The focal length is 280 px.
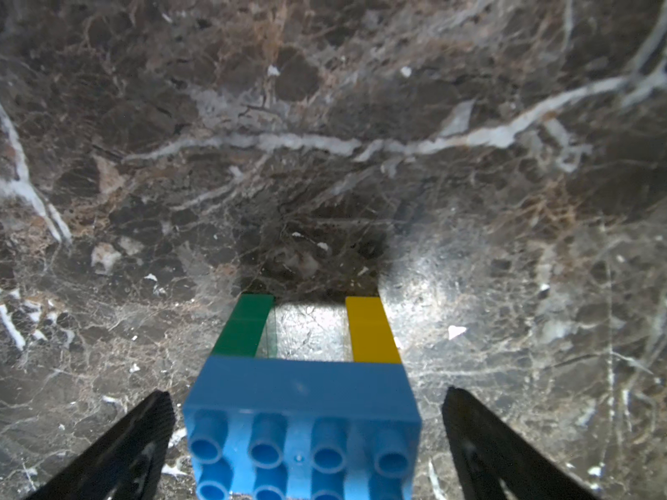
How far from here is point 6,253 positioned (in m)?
0.117

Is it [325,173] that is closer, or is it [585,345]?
[325,173]

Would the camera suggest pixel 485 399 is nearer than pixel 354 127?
No

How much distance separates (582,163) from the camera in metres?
0.111

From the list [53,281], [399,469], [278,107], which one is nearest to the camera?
[399,469]

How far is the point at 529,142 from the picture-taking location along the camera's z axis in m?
0.108

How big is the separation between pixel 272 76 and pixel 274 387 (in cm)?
9.7

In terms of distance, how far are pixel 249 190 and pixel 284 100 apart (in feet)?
0.113

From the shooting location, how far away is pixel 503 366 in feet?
0.463

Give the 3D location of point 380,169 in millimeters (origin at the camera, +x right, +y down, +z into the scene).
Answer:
(17, -29, 110)

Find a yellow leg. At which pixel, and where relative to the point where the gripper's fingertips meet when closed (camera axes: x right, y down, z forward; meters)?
[372, 332], offset (0.024, -0.020, 0.009)

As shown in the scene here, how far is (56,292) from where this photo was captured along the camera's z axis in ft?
0.407

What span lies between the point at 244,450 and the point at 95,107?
0.412 ft

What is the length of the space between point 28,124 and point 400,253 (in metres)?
0.160

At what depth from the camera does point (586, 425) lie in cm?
15.3

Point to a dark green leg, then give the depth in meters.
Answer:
(244, 330), 0.103 meters

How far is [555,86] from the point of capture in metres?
0.102

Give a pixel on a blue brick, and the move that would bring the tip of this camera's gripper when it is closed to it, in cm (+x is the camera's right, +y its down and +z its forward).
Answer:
(301, 390), offset (0.1, -1.1, -1.7)

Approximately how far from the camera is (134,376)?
0.464ft

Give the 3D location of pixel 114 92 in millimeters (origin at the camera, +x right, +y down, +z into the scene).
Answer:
(-84, -56, 97)
